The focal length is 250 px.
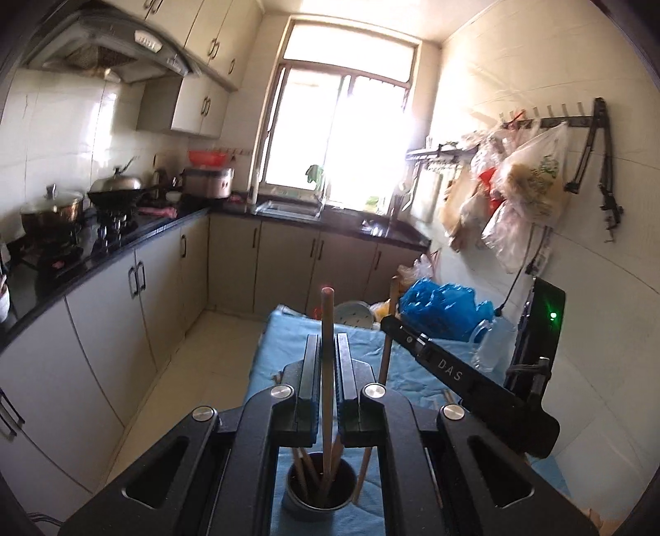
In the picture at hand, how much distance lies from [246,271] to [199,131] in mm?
1058

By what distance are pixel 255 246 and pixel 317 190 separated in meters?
0.635

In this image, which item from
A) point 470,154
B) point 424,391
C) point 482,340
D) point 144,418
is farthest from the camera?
point 470,154

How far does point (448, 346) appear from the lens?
27.36 inches

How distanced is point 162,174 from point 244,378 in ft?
4.644

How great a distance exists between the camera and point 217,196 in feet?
4.653

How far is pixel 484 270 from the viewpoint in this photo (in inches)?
38.14

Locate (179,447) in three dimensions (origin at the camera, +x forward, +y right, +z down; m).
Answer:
(0.052, -0.043, 0.050)

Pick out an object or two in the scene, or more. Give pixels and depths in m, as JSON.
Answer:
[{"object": "blue-clothed worktop", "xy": [289, 342], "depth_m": 0.582}, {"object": "dark holder cup", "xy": [320, 487], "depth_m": 0.232}]

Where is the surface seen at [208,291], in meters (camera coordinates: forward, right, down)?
(1.701, -0.869, 0.116)

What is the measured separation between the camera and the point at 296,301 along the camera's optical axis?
1721mm

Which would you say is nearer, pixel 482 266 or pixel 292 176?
pixel 482 266

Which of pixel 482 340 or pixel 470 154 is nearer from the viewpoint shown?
pixel 482 340

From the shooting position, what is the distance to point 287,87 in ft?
5.589

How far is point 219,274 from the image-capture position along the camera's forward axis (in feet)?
5.403

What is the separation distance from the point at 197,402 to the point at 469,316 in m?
1.288

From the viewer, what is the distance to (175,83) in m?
0.938

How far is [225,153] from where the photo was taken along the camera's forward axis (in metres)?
1.793
